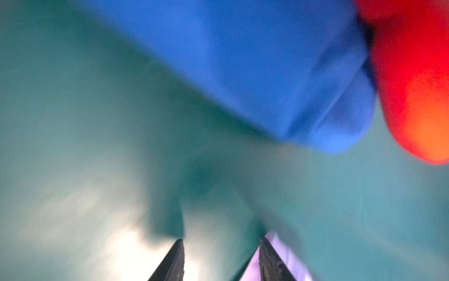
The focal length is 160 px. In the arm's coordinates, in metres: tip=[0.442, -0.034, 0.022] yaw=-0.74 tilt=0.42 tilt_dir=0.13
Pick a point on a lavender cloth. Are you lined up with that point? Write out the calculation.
Lavender cloth: pixel (297, 267)
Spot straight below the gripper: (215, 227)
Gap right in the picture ≈ 0.069 m
Gap up in the picture ≈ -0.044 m
Picture right, in the arm's axes = (cos(yaw), sin(yaw)) = (cos(-0.74), sin(-0.74)) = (0.738, -0.674)
Picture up, in the arm's axes = (-sin(yaw), cos(yaw)) = (0.674, 0.738)
Move = gap right · picture right + gap up · picture up = 0.069 · (0.738, -0.674) + (-0.044) · (0.674, 0.738) = (0.021, -0.079) m
New position = tip + move = (0.442, -0.034) + (0.021, -0.079) = (0.463, -0.113) m
Distance to move = √(0.021² + (-0.079)²) = 0.082 m
Lined up (within 0.02 m)? 0.082 ≥ 0.02, so no
